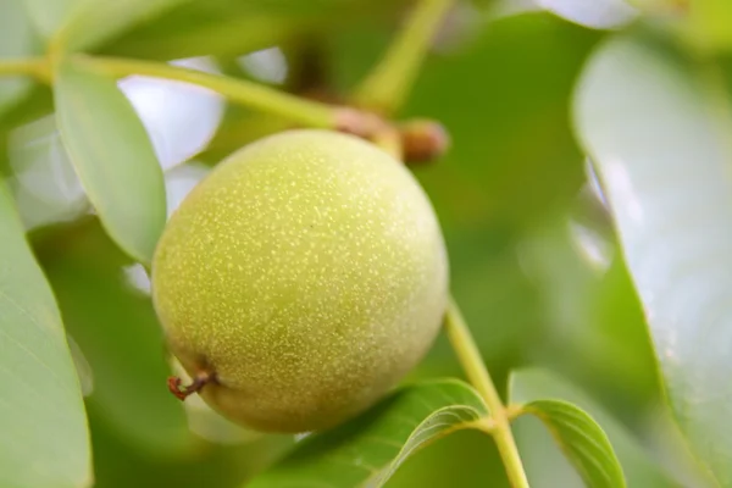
Let me know the depth of the small brown bud at 423,140. (Unit: m) Leave out the unit.
0.252
Who's closer to the camera, the leaf stem at 225,89 or the green walnut at 301,281?
green walnut
Estimate, in the real 3D scene, the distance from the brown stem at 190,387 to the small brown bud at 423,140. (Unit: m) Leave out the unit.
0.074
Quick one: depth of the brown stem at 190,387? (Unit: m) Leave out the unit.
0.200
